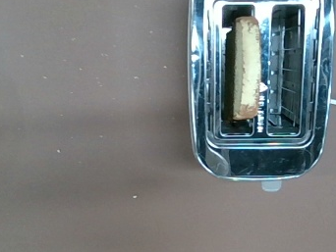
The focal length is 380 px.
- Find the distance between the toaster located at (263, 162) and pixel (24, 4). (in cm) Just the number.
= 42.4
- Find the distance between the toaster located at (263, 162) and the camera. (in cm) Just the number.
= 41.9
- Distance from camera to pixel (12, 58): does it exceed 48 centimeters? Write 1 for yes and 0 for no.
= 1
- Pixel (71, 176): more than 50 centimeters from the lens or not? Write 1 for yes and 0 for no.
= 1
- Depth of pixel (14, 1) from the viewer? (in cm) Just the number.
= 59.5
